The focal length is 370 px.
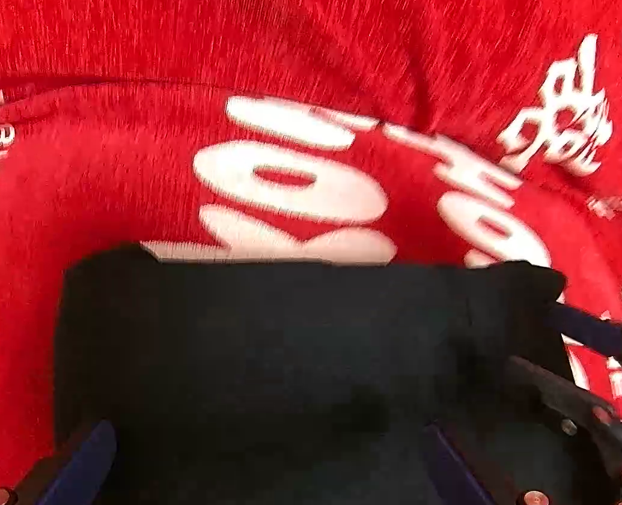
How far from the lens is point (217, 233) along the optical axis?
22.0 cm

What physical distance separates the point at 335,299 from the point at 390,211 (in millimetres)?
145

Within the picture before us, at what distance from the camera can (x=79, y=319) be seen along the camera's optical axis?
121 millimetres

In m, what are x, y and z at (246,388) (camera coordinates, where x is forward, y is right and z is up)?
(0.126, -0.023, -0.049)

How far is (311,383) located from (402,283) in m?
0.066

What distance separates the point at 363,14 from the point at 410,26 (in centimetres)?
3.8

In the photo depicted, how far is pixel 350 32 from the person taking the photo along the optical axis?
0.235m

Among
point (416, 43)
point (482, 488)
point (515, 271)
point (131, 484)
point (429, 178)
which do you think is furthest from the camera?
point (429, 178)

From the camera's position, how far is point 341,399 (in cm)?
13.6

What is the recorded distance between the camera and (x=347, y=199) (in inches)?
10.70

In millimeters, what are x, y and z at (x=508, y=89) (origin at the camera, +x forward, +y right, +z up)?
(298, 190, 162)

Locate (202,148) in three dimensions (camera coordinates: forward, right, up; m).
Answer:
(0.255, -0.076, 0.077)

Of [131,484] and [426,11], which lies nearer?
[131,484]

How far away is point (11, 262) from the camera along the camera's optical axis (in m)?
0.175

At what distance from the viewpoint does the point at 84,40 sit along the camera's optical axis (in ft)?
0.616

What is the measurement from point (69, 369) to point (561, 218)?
0.531 meters

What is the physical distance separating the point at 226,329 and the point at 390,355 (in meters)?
0.069

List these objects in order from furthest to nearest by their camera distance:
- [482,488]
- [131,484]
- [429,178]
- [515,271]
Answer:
[429,178], [515,271], [131,484], [482,488]

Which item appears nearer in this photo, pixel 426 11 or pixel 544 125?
pixel 426 11

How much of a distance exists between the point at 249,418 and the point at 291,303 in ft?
0.158

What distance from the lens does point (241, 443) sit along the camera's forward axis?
0.384 ft

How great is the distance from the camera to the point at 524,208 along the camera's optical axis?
1.237 feet

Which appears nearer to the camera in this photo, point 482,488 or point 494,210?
point 482,488
